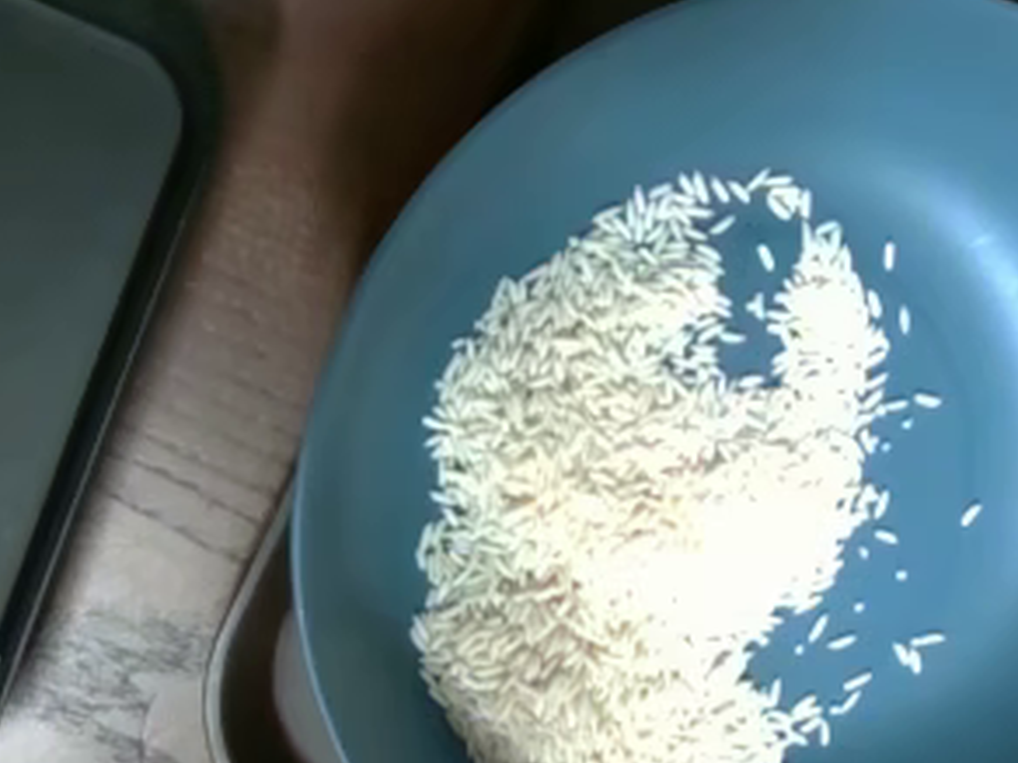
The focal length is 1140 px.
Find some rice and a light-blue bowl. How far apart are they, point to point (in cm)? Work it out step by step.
Rice: pixel (653, 503), depth ≈ 25.0 cm
Light-blue bowl: pixel (977, 141), depth ≈ 22.9 cm
Gap in the image plane ≈ 9.7 cm
Depth gap = 25.0 - 22.9 = 2.1 cm
Total distance = √(gap in the image plane² + depth gap²) = √(9.7² + 2.1²) = 9.9 cm
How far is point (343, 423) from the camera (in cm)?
21.2
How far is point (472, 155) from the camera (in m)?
0.196
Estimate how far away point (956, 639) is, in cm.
26.9
